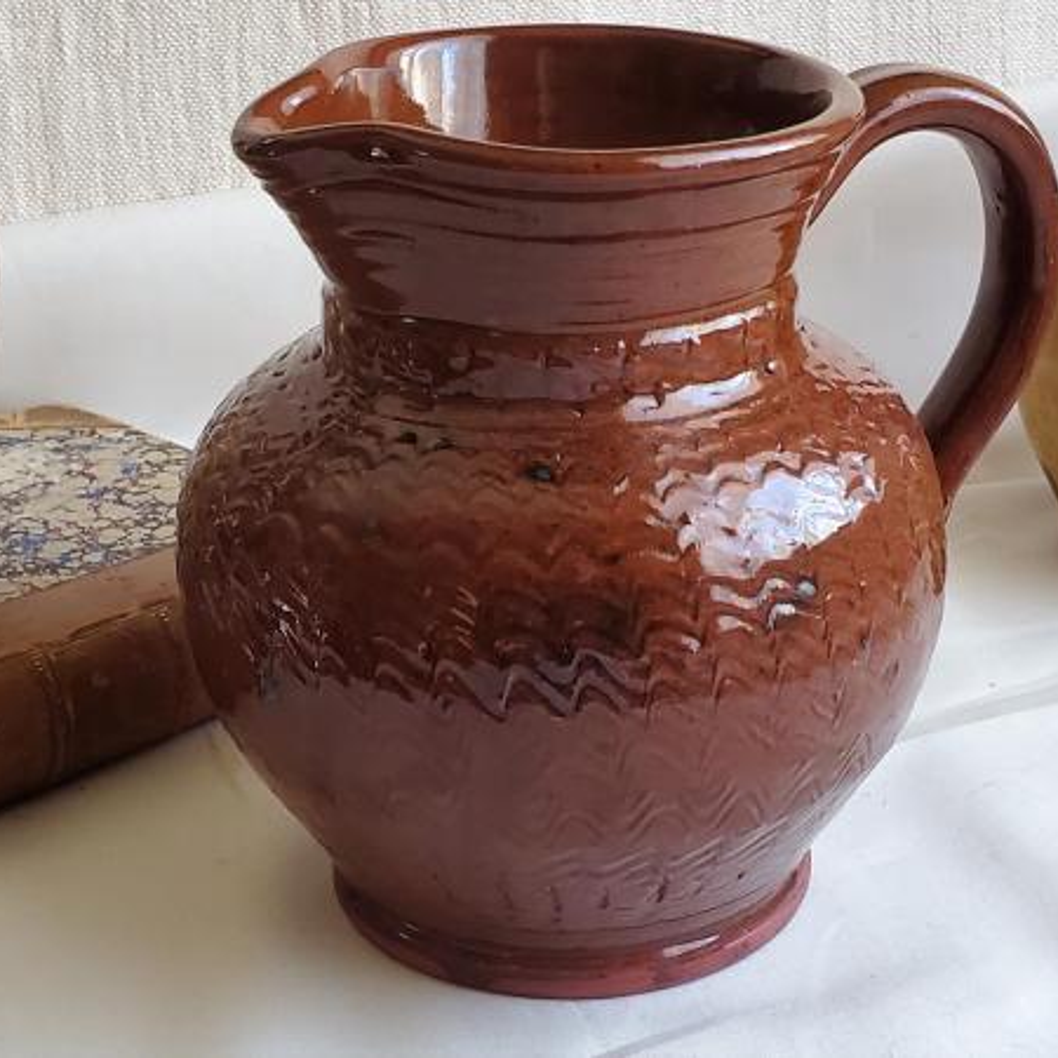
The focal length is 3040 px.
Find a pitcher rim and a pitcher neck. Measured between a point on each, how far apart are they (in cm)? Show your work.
Pitcher rim: pixel (563, 158), depth ≈ 59.8 cm
Pitcher neck: pixel (537, 233), depth ≈ 61.2 cm
Offset across the image ≈ 1.4 cm
Depth offset = 61.2 - 59.8 = 1.4 cm
Distance = √(offset across the image² + depth offset²) = √(1.4² + 1.4²) = 2.0 cm
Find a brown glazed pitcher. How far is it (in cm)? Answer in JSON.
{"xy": [584, 492], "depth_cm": 62.9}
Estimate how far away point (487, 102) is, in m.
0.727
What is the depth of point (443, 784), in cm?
64.0
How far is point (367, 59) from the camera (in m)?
0.704
